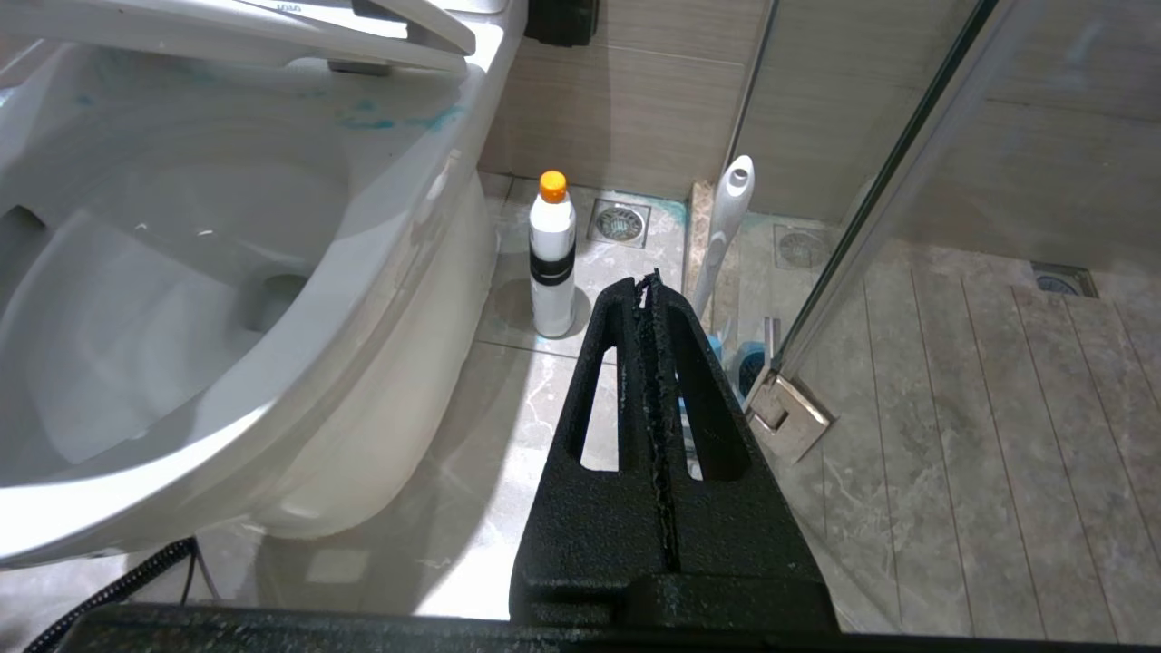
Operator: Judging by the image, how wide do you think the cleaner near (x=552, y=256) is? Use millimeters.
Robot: 60 mm
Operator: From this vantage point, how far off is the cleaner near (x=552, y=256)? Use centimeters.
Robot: 74.2 cm
